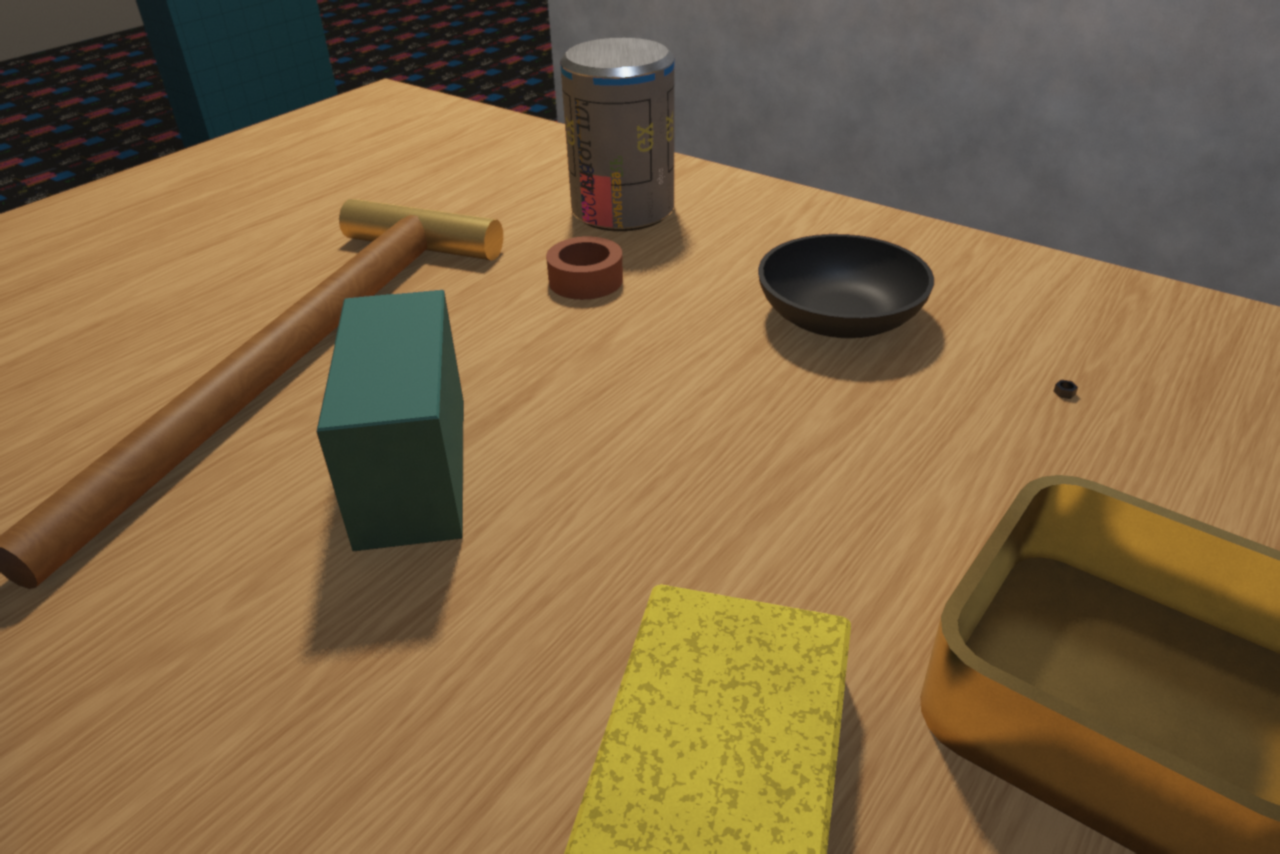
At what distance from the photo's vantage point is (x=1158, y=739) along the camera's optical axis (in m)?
0.320

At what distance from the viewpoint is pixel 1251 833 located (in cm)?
26.0

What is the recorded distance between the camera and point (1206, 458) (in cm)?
44.0

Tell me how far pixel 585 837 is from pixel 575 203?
467mm

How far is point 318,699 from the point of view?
345 mm

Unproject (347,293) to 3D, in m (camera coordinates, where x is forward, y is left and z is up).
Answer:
(0.546, 0.171, 0.078)

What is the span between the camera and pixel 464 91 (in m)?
3.427

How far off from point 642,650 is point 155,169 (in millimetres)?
650

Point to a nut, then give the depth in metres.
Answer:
(1065, 389), 0.477 metres

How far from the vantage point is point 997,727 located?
0.301 m

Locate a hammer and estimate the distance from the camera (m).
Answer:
(234, 383), 0.473 m

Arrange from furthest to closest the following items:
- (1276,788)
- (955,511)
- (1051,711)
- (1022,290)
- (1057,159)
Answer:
1. (1057,159)
2. (1022,290)
3. (955,511)
4. (1276,788)
5. (1051,711)

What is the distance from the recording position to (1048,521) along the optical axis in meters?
0.375

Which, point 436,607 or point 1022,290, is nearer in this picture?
point 436,607

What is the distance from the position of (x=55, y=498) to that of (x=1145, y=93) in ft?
2.667

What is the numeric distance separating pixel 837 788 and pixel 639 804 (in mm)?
75

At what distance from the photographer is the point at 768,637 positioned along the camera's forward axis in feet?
1.066

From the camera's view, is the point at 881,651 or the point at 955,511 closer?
the point at 881,651

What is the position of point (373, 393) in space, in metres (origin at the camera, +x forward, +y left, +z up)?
(0.381, 0.109, 0.014)
